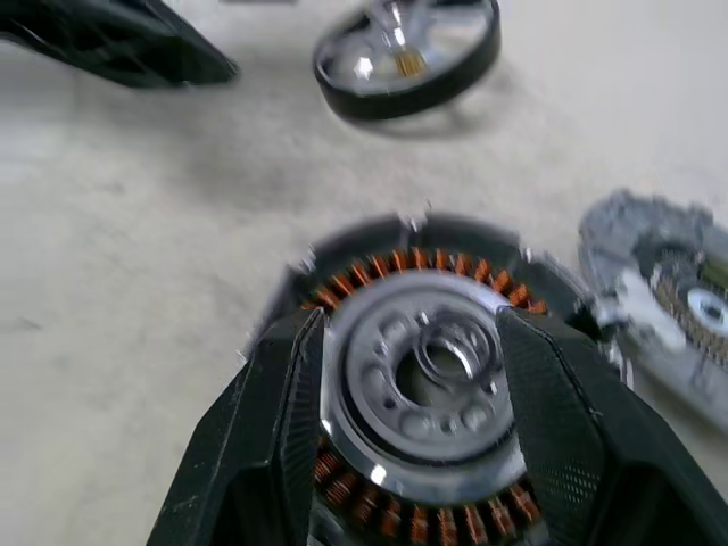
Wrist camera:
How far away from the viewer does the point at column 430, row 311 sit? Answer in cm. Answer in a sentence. The camera sees the point at column 430, row 311 at a depth of 11.6 cm.
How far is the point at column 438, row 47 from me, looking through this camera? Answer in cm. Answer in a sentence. The point at column 438, row 47 appears at a camera distance of 19.7 cm.
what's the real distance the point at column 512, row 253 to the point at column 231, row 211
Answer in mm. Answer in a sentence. The distance of the point at column 512, row 253 from the point at column 231, row 211 is about 94 mm.
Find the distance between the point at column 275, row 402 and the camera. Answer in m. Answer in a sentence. The point at column 275, row 402 sits 0.066 m from the camera.
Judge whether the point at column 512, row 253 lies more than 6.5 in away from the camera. no
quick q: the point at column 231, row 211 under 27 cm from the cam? yes
